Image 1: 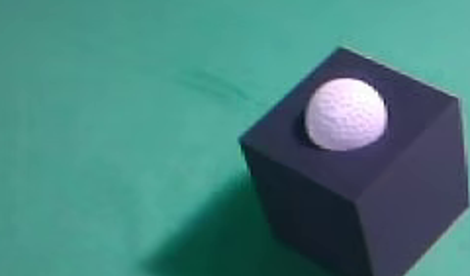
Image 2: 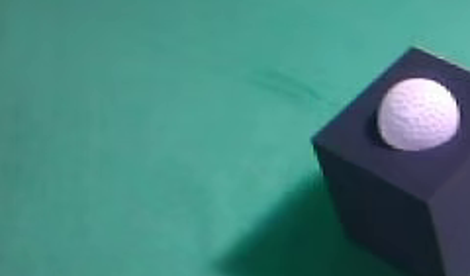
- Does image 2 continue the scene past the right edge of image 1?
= no
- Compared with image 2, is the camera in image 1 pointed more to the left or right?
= right
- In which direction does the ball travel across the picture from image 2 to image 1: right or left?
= left
